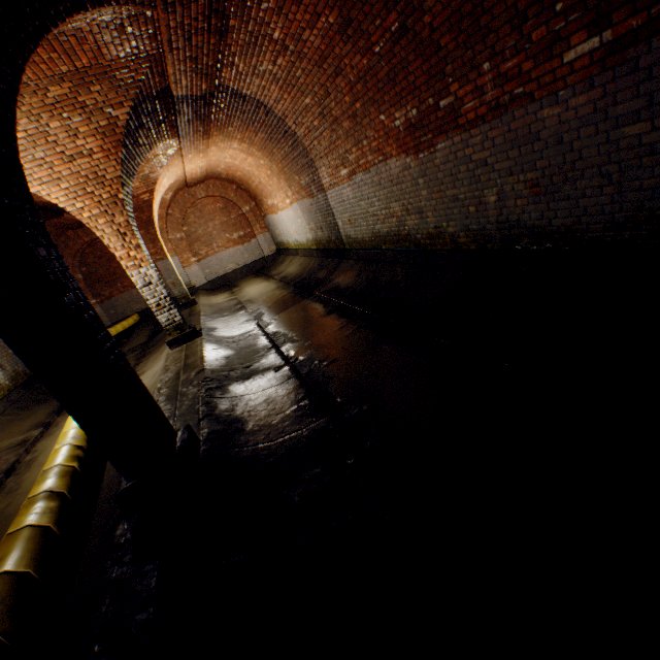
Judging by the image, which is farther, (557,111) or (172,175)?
(172,175)

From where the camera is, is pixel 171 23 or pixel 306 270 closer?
pixel 171 23

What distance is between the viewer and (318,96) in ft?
20.0

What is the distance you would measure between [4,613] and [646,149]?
5.86 meters

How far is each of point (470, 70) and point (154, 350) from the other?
9.39 m

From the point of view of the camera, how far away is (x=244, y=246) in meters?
17.1

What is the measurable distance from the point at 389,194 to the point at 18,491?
7.85 metres

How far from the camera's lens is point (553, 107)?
126 inches

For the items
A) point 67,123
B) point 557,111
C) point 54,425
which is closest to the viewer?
point 557,111

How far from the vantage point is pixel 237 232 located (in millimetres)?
16812

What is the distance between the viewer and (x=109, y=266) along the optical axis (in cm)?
1540

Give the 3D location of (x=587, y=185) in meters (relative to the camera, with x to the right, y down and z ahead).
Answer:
(2.54, -1.43, 3.26)

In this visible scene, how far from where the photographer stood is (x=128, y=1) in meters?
3.53

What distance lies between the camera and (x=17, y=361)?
9609 millimetres

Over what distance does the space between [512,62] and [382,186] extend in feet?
10.2

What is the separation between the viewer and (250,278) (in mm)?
16219

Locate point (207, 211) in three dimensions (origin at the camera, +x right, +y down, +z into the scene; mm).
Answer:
(-5966, -5764, 16109)

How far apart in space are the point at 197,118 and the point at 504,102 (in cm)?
658

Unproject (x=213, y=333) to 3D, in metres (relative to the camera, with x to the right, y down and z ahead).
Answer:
(-2.74, 0.09, 7.80)

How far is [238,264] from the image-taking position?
17.2 m

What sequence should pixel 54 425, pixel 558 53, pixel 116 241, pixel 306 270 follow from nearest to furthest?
1. pixel 558 53
2. pixel 116 241
3. pixel 54 425
4. pixel 306 270

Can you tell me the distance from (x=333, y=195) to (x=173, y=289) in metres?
6.80

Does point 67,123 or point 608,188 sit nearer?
point 608,188
